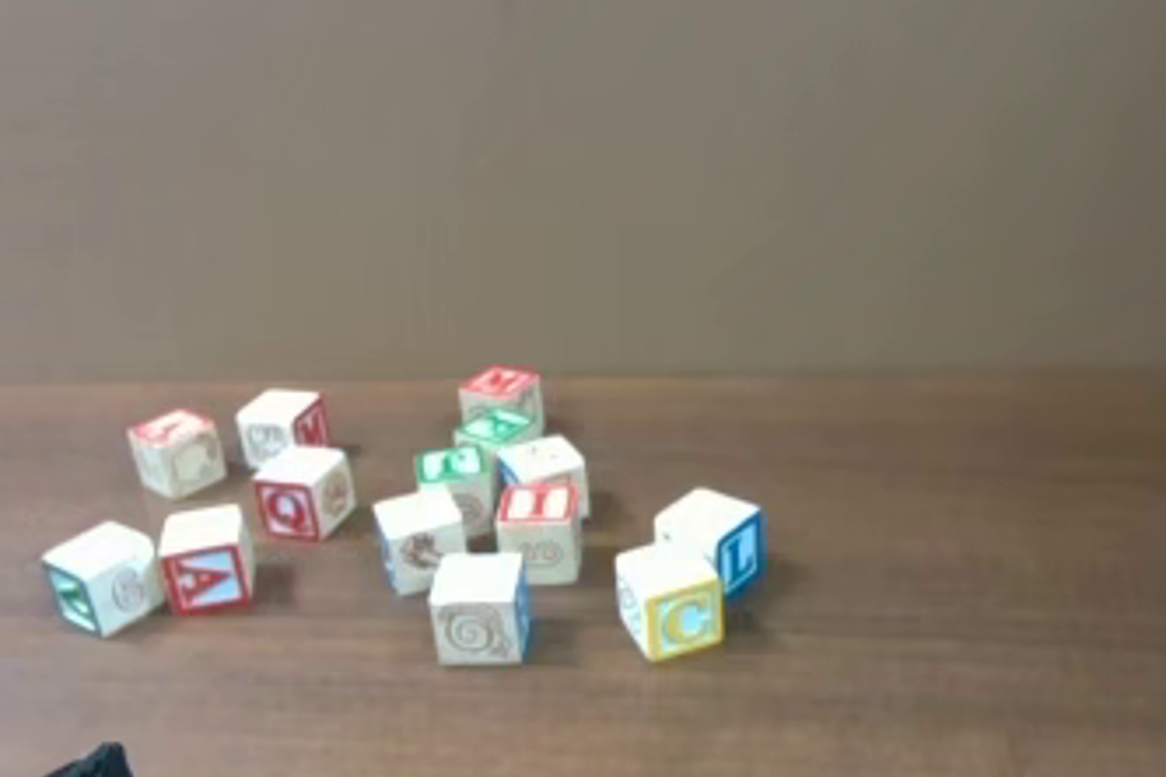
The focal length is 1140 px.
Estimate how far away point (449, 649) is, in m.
0.406
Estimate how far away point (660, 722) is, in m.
0.380
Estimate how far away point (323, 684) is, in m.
0.405
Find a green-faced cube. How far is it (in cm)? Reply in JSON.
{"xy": [453, 470], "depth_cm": 48.5}
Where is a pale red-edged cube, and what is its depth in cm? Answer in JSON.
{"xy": [302, 481], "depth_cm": 48.7}
